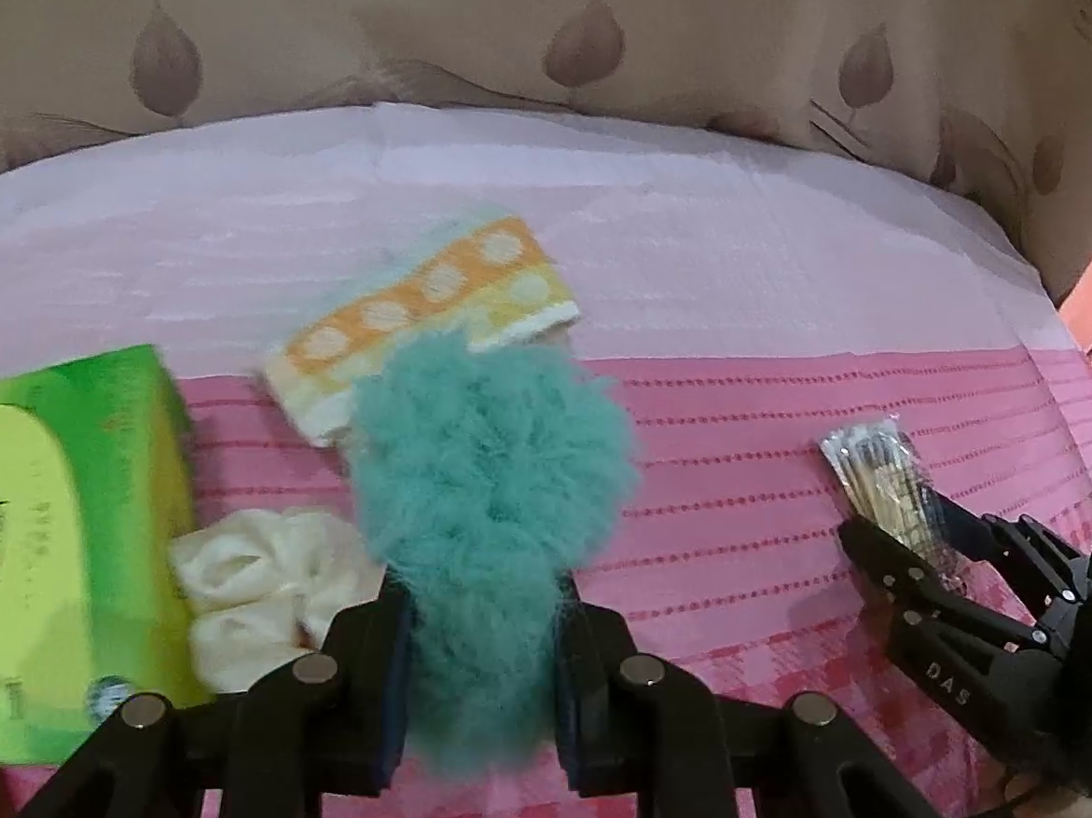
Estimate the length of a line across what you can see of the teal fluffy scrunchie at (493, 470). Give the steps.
Real span: about 4.4 cm
Edges: (384, 563), (611, 527)
Apparent span = sqrt((611 - 384)^2 + (563 - 527)^2) = 230 px
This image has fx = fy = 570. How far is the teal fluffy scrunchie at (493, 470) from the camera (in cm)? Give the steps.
Distance from the camera = focal length * real span / apparent span = 570 * 4.4 / 230 = 10.9 cm
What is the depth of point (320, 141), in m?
0.327
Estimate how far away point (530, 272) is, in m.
0.222
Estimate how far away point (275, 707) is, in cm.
6.4
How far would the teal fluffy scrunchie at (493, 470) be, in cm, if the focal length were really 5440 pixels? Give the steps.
Distance from the camera = focal length * real span / apparent span = 5440 * 4.4 / 230 = 104.1 cm
